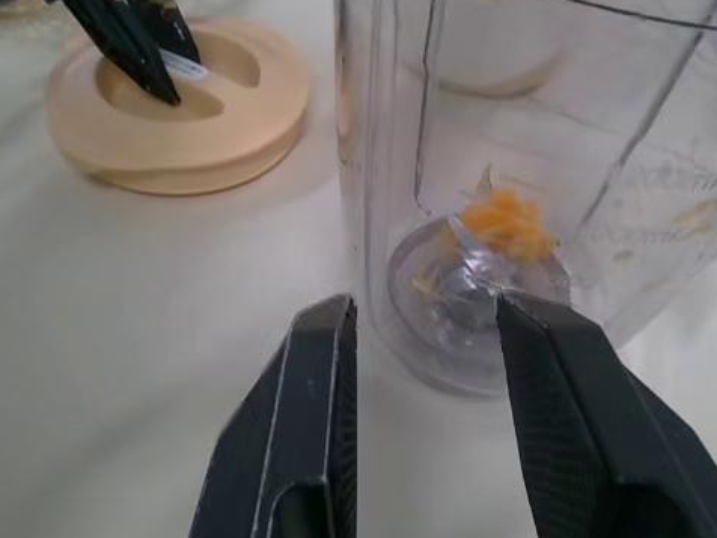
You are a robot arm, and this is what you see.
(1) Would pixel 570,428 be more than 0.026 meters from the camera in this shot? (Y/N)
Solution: Y.
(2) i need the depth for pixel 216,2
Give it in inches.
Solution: 15.4 inches.
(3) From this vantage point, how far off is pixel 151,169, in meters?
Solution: 0.269 meters.
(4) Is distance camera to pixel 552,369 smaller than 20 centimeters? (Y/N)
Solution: Y.
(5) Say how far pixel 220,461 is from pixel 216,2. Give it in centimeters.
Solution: 39.3 centimeters.
